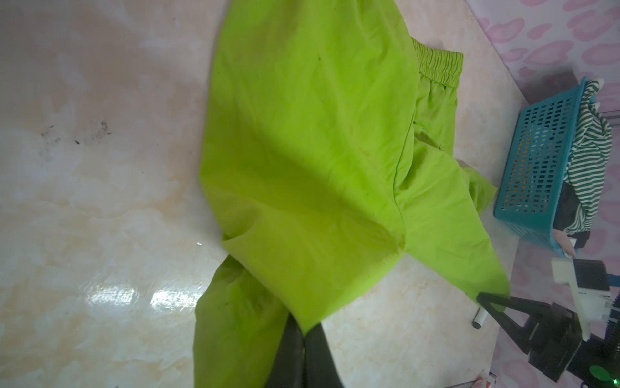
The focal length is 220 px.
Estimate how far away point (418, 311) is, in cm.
41.7
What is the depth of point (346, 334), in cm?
32.9
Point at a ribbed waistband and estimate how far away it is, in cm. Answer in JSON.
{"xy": [440, 63], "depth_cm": 36.7}
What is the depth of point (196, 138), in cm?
20.9
